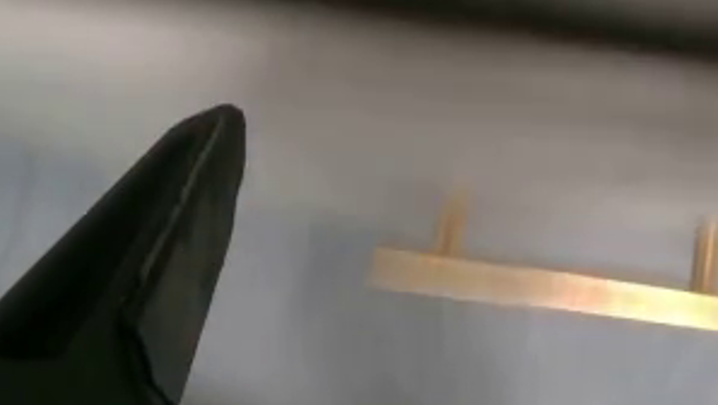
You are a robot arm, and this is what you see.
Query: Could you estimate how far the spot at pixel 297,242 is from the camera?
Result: approx. 75.3cm
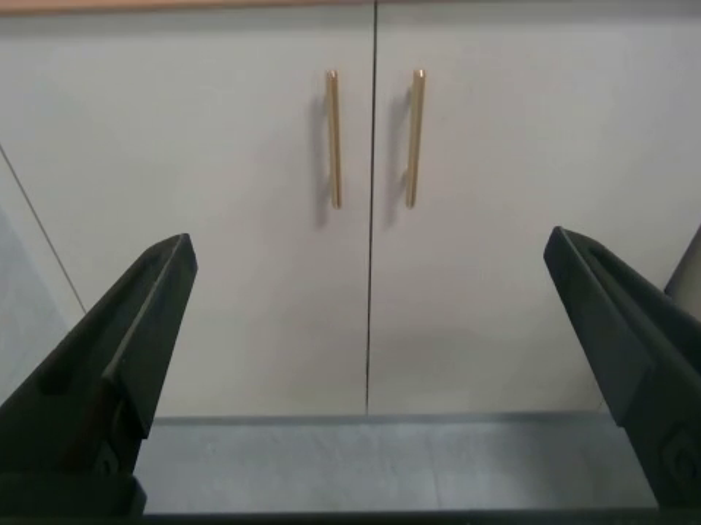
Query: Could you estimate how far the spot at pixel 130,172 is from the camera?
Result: approx. 52.7cm
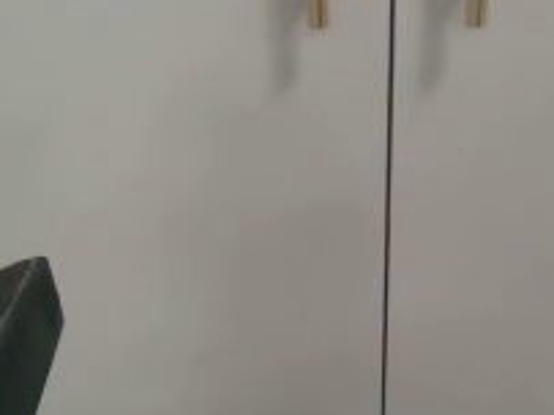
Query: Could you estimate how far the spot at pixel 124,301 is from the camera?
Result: approx. 62.2cm
